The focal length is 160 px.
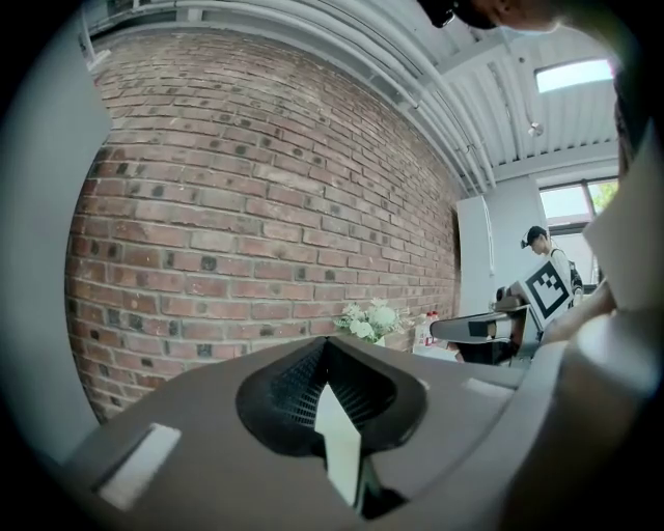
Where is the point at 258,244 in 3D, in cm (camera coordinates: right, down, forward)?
(-19.4, -5.4, 41.1)

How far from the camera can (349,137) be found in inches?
23.78

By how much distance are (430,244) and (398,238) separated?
378mm

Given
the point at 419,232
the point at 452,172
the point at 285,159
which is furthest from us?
the point at 452,172

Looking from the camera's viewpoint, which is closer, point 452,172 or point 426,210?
point 426,210

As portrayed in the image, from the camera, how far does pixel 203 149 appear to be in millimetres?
324

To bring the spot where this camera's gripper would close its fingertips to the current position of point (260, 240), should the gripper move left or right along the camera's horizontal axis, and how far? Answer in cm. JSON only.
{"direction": "left", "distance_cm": 19.7}

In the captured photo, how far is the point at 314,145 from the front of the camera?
1.678ft

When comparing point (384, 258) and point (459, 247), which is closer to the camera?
point (384, 258)

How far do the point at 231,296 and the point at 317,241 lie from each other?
0.992ft

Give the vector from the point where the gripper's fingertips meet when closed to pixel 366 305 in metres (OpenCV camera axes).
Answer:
(0.143, 0.115, 0.499)

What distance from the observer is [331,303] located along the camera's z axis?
52.3 centimetres

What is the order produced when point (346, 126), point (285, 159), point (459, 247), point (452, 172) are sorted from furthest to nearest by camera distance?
point (452, 172)
point (459, 247)
point (346, 126)
point (285, 159)

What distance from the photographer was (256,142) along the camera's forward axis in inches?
15.92

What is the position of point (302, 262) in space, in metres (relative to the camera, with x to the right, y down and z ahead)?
(-0.082, -0.002, 0.476)

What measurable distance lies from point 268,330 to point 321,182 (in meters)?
0.515

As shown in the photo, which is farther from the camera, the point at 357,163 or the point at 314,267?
the point at 357,163

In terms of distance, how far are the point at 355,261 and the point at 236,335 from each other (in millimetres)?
459

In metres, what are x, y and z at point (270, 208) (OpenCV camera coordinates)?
(-0.172, -0.160, 0.429)

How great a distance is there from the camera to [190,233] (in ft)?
1.048

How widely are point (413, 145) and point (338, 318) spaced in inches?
52.55

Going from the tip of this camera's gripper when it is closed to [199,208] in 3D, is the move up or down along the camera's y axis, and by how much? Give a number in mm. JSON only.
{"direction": "up", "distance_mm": 197}

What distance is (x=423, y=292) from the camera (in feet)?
2.855

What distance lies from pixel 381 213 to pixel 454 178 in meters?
1.798

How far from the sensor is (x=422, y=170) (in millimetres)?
978

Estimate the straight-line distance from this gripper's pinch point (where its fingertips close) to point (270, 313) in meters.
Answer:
0.364

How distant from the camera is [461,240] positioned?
122.4 centimetres
